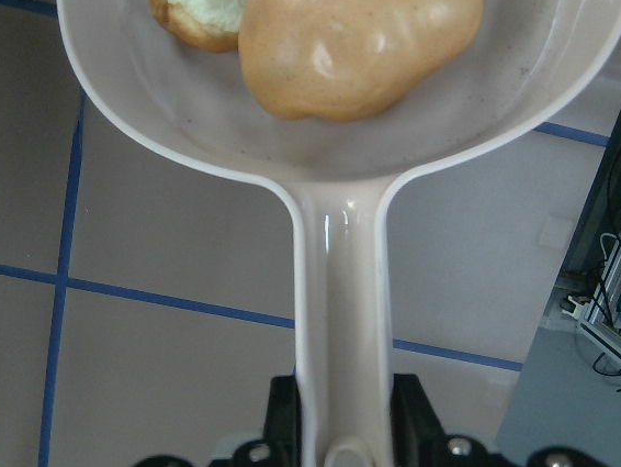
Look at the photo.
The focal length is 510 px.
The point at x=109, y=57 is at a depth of 20.2 cm.
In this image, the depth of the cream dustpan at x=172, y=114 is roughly 21.7 cm.
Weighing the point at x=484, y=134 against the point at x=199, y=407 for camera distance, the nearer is the point at x=484, y=134.
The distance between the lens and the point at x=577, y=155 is 46.0 cm.
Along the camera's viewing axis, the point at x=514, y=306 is 50.4 cm out.
